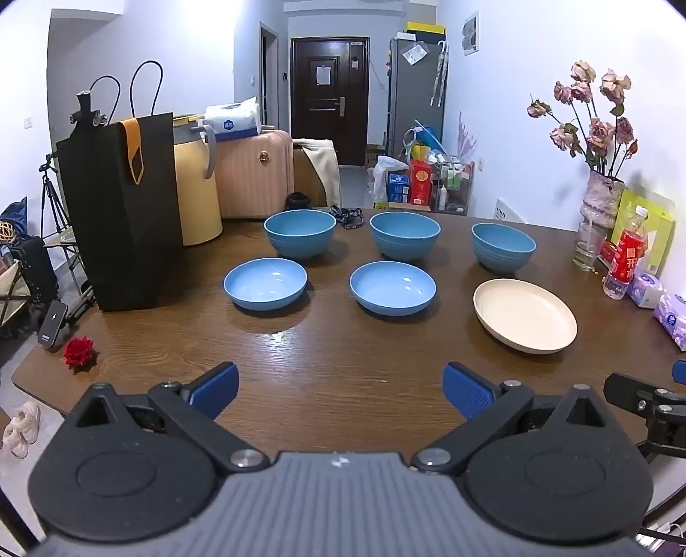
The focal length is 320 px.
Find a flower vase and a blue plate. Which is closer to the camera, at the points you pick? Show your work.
Flower vase: at (603, 192), depth ≈ 66.7 cm
Blue plate: at (394, 288), depth ≈ 57.0 cm
Comparison: 57.0 < 66.7
Answer: blue plate
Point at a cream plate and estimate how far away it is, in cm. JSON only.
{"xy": [518, 312], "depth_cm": 50.7}
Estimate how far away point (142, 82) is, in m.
2.274
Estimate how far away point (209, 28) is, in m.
2.061
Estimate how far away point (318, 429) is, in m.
0.334
